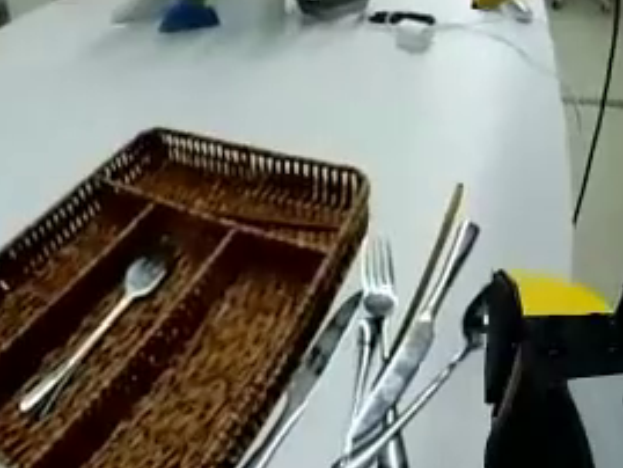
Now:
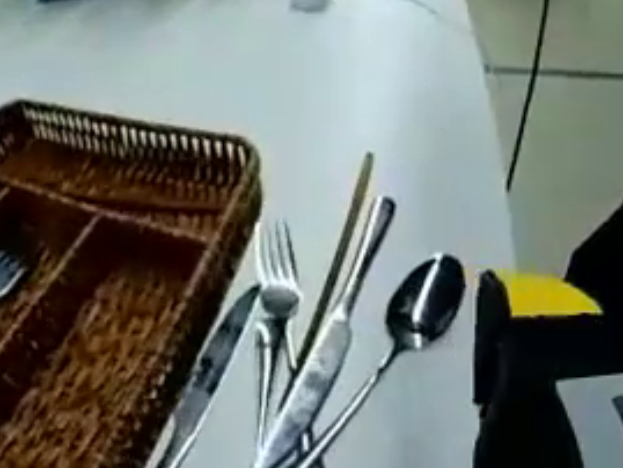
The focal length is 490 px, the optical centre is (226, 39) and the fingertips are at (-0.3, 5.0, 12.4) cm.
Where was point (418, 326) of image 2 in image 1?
[486, 328]
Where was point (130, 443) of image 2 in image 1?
[255, 409]
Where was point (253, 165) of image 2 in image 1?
[364, 191]
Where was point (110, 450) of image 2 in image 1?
[235, 415]
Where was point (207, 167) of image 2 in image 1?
[323, 191]
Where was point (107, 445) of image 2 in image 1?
[232, 413]
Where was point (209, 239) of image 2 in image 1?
[327, 250]
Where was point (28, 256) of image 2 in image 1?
[168, 261]
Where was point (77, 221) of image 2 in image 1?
[216, 233]
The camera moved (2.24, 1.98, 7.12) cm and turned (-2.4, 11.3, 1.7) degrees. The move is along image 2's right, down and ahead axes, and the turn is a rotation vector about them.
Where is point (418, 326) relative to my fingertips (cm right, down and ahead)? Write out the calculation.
In image 1: (486, 328)
Lens distortion: too large to triangulate
Depth by eye: about 23.3 cm
Right of the camera: about 11.1 cm
Down from the camera: about 16.6 cm
Offset = (right, down, depth) - fingertips = (11.1, 16.6, 23.3) - (-0.3, 5.0, 12.4) = (11.4, 11.6, 10.9) cm
Would the fingertips close on that exact spot? no
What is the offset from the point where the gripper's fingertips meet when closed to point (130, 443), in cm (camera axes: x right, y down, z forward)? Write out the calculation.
In image 1: (255, 409)
Lens distortion: too large to triangulate
Depth by eye: about 17.3 cm
Right of the camera: about -4.6 cm
Down from the camera: about 19.5 cm
Offset = (right, down, depth) - fingertips = (-4.6, 19.5, 17.3) - (-0.3, 5.0, 12.4) = (-4.3, 14.5, 4.9) cm
Would the fingertips close on that exact spot? no
